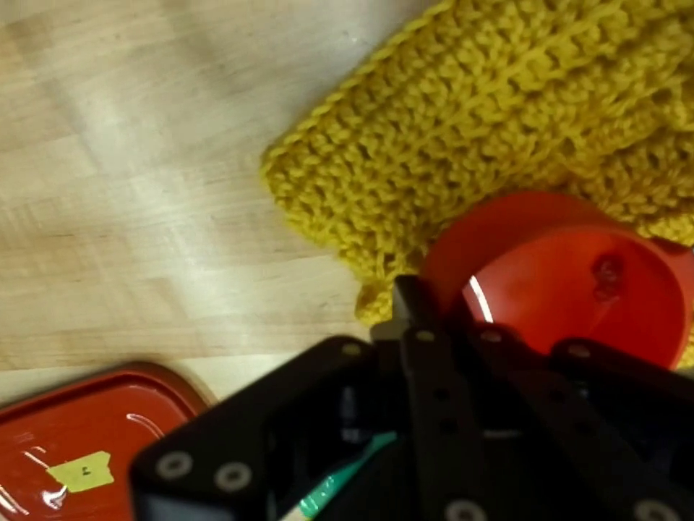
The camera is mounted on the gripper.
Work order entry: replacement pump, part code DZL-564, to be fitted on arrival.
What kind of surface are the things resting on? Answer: A light wooden surface
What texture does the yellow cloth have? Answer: It has a chunky knitted or crocheted texture with raised rows.
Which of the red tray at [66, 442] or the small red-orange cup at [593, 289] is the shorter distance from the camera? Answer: the small red-orange cup
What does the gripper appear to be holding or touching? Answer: A red cup
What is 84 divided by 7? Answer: 12
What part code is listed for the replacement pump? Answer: DZL-564
